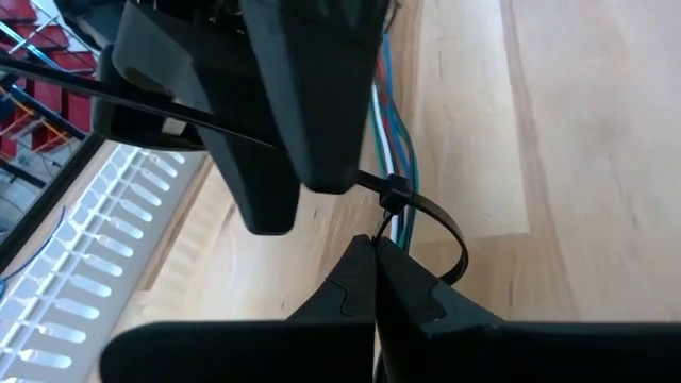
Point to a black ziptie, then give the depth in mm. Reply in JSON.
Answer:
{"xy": [396, 196], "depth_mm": 98}

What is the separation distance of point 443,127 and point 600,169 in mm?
69

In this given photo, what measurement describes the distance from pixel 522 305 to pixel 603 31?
0.129 m

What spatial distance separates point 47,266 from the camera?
0.234m

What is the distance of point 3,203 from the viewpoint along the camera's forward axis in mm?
2449

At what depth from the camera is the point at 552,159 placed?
0.422 ft

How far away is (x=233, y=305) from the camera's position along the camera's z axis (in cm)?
17.3

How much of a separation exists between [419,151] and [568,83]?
0.068 metres

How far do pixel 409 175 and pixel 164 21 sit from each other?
4.40 inches

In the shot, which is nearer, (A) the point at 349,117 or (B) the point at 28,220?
(A) the point at 349,117

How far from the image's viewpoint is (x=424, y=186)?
0.153m

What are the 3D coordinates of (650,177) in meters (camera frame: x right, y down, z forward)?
(0.097, -0.006, 0.108)

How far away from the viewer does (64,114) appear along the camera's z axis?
3.035 m

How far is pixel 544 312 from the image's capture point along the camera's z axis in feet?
0.335

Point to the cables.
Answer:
(400, 230)

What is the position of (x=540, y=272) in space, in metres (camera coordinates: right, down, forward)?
(0.062, 0.025, 0.109)

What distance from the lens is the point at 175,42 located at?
0.312ft

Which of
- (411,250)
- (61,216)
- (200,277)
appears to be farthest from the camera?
(61,216)

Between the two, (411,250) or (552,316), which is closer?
(552,316)
